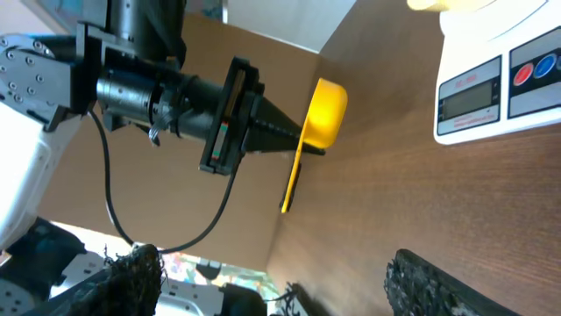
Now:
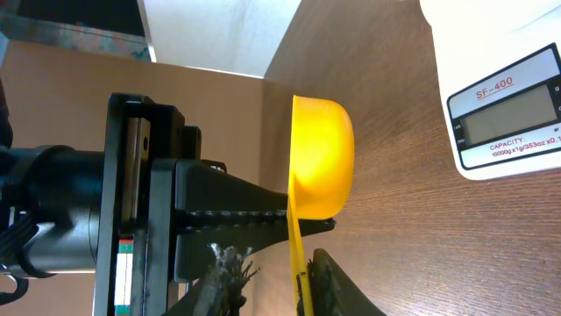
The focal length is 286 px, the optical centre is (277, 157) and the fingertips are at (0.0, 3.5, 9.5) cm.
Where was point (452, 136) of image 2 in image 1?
[436, 111]
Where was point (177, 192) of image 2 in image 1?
[252, 109]
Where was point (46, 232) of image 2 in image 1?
[188, 112]
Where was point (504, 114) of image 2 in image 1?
[466, 99]
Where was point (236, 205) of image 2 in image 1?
[277, 123]
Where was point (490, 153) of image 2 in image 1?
[453, 124]
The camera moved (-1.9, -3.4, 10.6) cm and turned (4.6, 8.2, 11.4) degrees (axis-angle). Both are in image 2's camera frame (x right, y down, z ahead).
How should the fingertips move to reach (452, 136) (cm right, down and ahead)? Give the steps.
Match in image 1: (436, 111)
Lens distortion: small
Without the rotation = (436, 111) rotated by (-4.6, -8.2, -11.4) degrees = (376, 112)
Disparity in x = 376 - 452 = -76 px
Pixels from centre = 376 - 277 = 99 px
Depth = (focal length * move right - pixels from centre * move ahead) / disparity = (286 * (-1.9) - 99 * 10.6) / (-76) = (-543.4 - 1049.4) / (-76) = -1592.8 / (-76) = 21.0 cm
Right of the camera = (x - centre x) * depth / focal length = (452 - 277) * 21.0 / 286 = 12.8 cm
Down from the camera = (y - centre y) * depth / focal length = (136 - 157) * 21.0 / 286 = -1.5 cm
From the fingertips = (right, down, depth) - fingertips = (12.8, -1.5, 21.0) - (0.0, 3.5, 9.5) = (12.8, -5.0, 11.5) cm
If I closed now, would that point be between the fingertips? no
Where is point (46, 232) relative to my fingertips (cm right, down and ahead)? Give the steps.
Match in image 1: (188, 112)
Lens distortion: small
Without the rotation = (188, 112) rotated by (-4.6, -8.2, -11.4) degrees = (136, 157)
Disparity in x = 136 - 46 = 90 px
Pixels from centre = 136 - 277 = -141 px
Depth = (focal length * move right - pixels from centre * move ahead) / disparity = (286 * (-1.9) - (-141) * 10.6) / 90 = (-543.4 - (-1494.6)) / 90 = 951.2 / 90 = 10.6 cm
Right of the camera = (x - centre x) * depth / focal length = (46 - 277) * 10.6 / 286 = -8.6 cm
Down from the camera = (y - centre y) * depth / focal length = (232 - 157) * 10.6 / 286 = 2.8 cm
From the fingertips = (right, down, depth) - fingertips = (-8.6, 2.8, 10.6) - (0.0, 3.5, 9.5) = (-8.6, -0.7, 1.1) cm
If I closed now, would that point be between the fingertips? no
